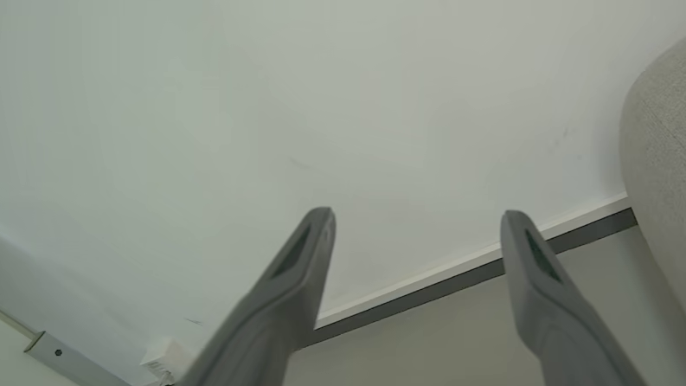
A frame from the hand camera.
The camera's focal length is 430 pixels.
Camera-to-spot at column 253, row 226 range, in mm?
around 784 mm
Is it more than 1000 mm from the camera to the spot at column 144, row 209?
no
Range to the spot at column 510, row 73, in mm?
around 528 mm
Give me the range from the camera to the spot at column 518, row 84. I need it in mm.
around 535 mm
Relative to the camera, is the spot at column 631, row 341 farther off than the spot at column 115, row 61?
no
